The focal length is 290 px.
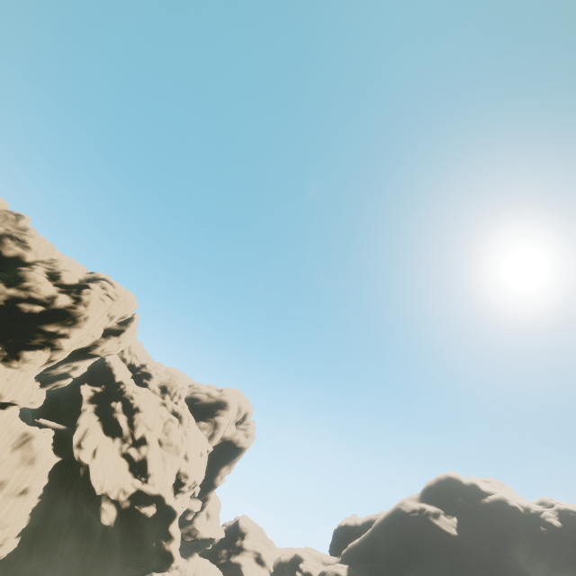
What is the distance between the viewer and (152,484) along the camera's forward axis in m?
42.3

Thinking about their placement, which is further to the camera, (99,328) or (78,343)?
(99,328)

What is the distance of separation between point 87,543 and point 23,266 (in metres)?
36.3

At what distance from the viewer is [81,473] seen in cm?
3775

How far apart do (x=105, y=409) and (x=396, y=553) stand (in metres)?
65.7

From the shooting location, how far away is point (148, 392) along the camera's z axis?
196ft

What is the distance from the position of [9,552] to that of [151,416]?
23043 mm

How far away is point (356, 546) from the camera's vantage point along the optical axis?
66750mm

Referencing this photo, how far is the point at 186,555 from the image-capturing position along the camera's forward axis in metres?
76.1

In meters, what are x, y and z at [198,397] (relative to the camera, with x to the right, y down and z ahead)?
(-23.90, 29.19, 76.88)

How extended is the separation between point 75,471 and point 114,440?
262 inches

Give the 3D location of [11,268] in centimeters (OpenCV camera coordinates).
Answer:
(-3691, -258, 3841)

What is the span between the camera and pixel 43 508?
3472 cm

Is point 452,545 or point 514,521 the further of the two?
point 514,521

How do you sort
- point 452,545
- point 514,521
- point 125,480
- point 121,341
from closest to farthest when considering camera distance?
1. point 125,480
2. point 121,341
3. point 452,545
4. point 514,521

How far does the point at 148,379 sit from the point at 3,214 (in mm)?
38951

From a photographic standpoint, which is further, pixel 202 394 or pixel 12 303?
pixel 202 394

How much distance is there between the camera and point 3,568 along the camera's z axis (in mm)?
29984

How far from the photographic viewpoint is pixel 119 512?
37.9 metres

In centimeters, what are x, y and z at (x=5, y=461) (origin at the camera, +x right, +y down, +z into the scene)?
(-2882, 1770, 2942)

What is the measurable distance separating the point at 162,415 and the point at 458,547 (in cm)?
6452

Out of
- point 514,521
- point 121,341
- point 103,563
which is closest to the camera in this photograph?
point 103,563

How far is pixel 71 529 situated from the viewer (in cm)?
3544
